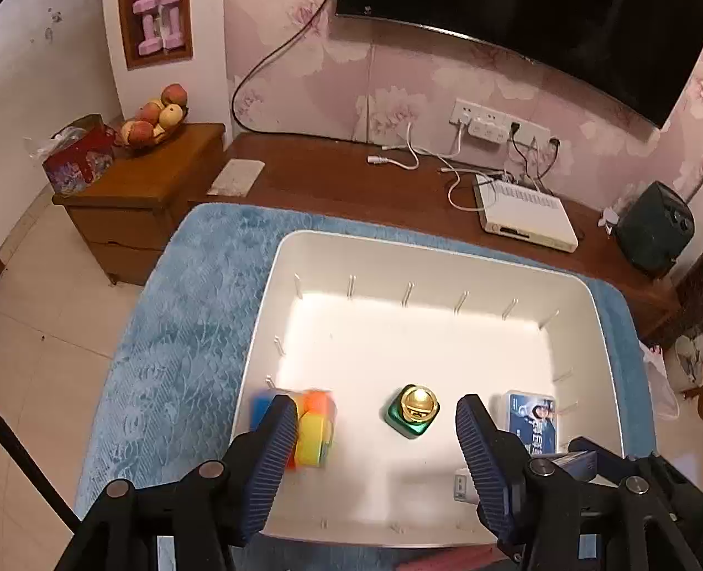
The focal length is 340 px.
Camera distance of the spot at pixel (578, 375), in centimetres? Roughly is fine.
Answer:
28
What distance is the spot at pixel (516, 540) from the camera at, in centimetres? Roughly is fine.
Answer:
6
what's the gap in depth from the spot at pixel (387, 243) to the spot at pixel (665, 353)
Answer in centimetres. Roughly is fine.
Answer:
71
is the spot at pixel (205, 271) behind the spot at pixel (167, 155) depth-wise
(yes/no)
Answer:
No.
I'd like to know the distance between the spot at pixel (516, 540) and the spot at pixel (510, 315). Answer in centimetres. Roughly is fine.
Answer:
34
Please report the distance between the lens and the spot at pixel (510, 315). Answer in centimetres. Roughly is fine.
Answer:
36
